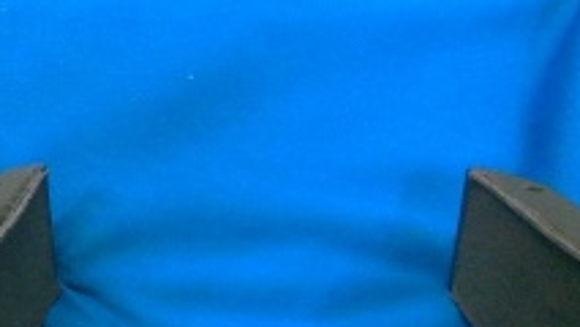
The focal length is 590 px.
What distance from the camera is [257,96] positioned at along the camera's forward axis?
0.127m

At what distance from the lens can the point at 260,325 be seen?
98 millimetres

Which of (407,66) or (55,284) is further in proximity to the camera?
(407,66)

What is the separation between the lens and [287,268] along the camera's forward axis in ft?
0.342

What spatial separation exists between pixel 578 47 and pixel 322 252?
8.8 centimetres

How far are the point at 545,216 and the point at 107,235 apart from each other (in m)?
0.069

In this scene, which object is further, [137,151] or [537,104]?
[537,104]

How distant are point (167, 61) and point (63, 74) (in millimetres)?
22

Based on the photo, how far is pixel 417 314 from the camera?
0.340ft

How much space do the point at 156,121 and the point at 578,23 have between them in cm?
11.1

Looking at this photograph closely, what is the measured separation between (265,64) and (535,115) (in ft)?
0.202

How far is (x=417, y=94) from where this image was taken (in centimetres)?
13.8

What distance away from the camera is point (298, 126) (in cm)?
12.5

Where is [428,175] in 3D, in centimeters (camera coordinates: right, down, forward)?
(2.7, 0.3, 12.4)

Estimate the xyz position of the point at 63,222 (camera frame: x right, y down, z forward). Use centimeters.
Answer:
(-4.0, 1.0, 10.1)

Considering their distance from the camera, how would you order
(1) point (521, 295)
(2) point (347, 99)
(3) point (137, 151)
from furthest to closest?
(2) point (347, 99) → (3) point (137, 151) → (1) point (521, 295)

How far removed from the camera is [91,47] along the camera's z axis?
12.3 centimetres

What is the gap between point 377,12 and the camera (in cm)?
14.9

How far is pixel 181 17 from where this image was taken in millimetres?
133

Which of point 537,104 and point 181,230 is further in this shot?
point 537,104

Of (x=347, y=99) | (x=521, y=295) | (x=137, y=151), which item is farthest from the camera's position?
(x=347, y=99)

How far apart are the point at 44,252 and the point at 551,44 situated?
0.130 m

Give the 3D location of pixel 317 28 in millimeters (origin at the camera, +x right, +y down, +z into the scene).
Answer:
(6, -32, 141)
